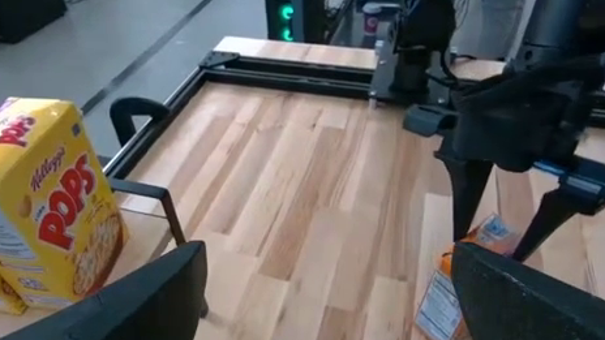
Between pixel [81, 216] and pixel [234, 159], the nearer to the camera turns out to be pixel [81, 216].
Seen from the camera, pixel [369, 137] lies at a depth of 65.0 cm.
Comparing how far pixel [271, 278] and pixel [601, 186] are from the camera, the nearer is pixel [601, 186].
